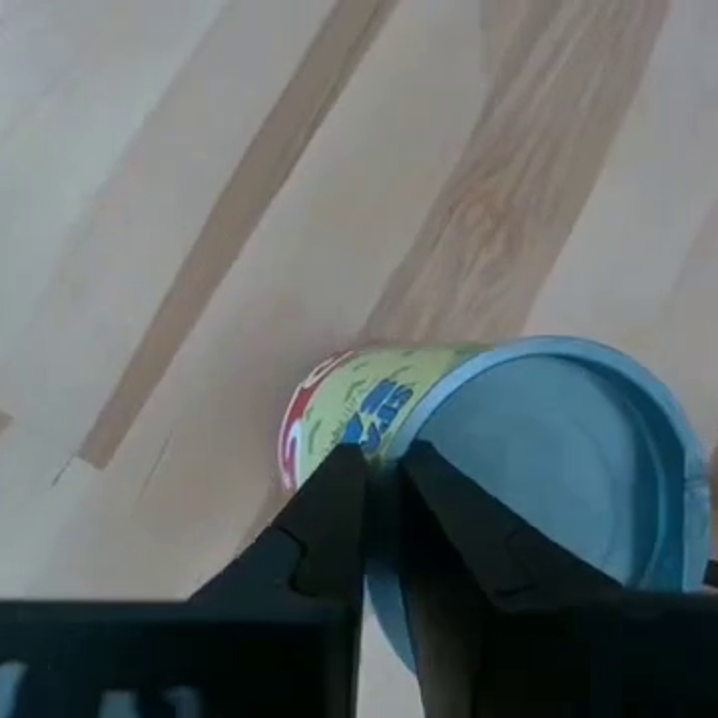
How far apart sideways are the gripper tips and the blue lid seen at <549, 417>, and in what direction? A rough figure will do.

3 cm to the right

